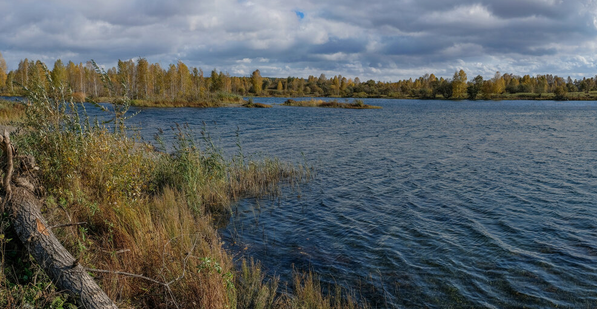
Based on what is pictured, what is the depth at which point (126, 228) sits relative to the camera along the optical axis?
6.65 m

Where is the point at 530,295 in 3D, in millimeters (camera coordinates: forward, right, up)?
(7365, 4211, -2575)

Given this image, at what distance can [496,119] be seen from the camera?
4887cm

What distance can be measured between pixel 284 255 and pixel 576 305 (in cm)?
544

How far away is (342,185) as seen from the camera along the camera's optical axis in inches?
593

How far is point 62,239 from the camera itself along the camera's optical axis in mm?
5862

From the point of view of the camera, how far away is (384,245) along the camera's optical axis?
9452mm

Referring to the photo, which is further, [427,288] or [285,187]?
[285,187]

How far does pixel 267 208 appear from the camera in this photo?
12.2 metres

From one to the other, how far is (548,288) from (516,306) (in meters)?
1.13

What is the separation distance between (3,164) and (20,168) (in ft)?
2.53

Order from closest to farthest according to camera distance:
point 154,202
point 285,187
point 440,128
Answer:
1. point 154,202
2. point 285,187
3. point 440,128

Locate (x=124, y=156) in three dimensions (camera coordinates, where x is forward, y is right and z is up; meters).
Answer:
(7.98, -3.63, -0.04)

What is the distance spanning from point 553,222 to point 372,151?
1254 cm

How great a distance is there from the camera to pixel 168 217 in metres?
8.29

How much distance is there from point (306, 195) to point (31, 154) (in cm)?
863

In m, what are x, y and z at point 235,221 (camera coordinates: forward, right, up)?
(10.88, -1.78, -1.87)

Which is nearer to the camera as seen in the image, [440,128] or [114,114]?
[114,114]

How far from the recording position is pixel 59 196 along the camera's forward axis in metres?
6.83

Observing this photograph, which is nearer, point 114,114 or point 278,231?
point 114,114

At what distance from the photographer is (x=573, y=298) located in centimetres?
736

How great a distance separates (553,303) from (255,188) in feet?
29.5

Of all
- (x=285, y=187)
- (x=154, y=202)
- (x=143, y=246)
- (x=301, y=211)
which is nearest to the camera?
(x=143, y=246)
